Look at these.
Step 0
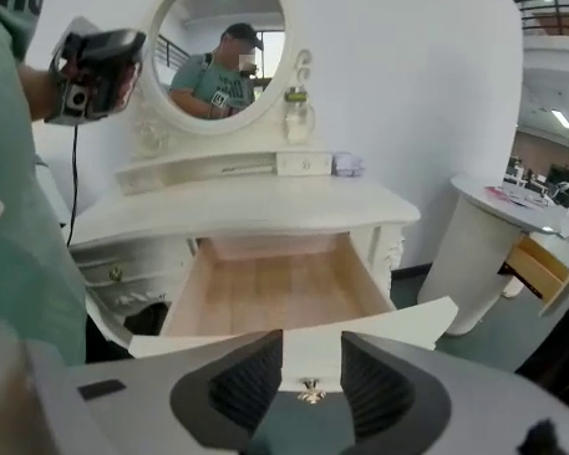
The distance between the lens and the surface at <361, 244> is 0.42 m.
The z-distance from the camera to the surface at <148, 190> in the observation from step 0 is 0.58 m.
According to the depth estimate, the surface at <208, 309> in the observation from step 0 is 0.34 m from the camera.
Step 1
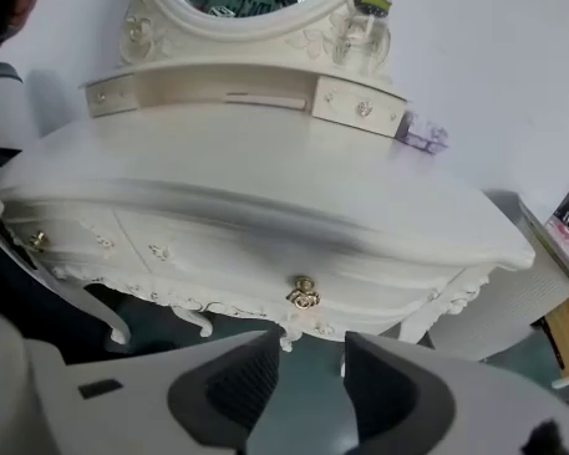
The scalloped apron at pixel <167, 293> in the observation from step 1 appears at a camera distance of 0.25 m.
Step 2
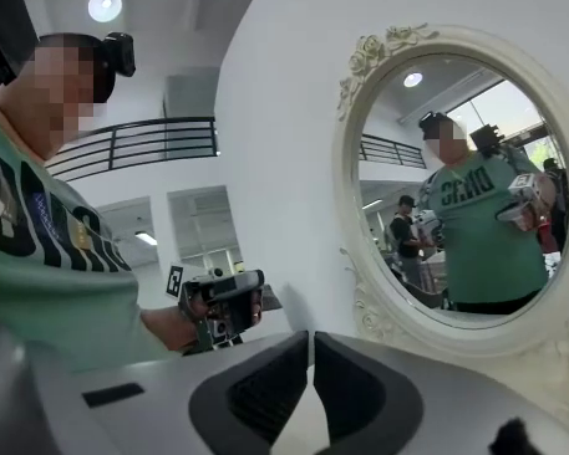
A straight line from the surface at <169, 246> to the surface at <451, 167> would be 2.59 m long.
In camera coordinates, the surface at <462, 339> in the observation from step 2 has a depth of 0.24 m.
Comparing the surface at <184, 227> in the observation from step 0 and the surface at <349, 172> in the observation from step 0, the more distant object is the surface at <349, 172> in the observation from step 0.
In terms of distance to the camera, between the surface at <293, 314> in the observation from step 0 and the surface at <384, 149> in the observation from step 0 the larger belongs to the surface at <384, 149> in the observation from step 0.
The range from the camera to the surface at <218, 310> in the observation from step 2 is 0.30 m.
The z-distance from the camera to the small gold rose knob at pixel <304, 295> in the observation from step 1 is 0.16 m.
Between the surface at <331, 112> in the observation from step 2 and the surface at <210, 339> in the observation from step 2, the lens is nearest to the surface at <210, 339> in the observation from step 2.
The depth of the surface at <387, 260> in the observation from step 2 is 0.44 m.
